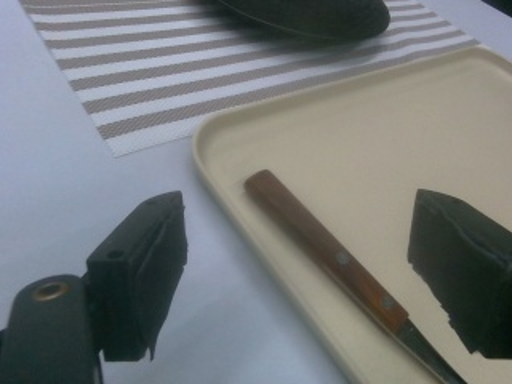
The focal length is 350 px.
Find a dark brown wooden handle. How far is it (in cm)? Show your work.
Location: (264, 188)
Opposite edges: (252, 176), (400, 324)
Size in pixels = sqrt((400 - 252)^2 + (324 - 176)^2) = 209 px
Physical size ≈ 9.7 cm
Distance from the camera = focal length * physical size / size in pixels = 350 * 9.7 / 209 = 16.2 cm
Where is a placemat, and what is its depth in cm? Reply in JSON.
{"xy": [164, 61], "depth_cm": 24.5}
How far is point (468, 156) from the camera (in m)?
0.256
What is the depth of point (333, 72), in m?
0.290
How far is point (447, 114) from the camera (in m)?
0.286
